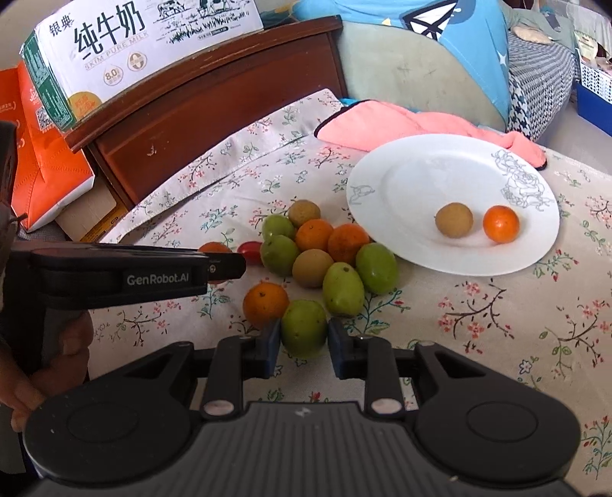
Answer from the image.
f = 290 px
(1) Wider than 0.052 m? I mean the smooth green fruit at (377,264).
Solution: no
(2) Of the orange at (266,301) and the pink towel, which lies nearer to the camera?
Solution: That's the orange.
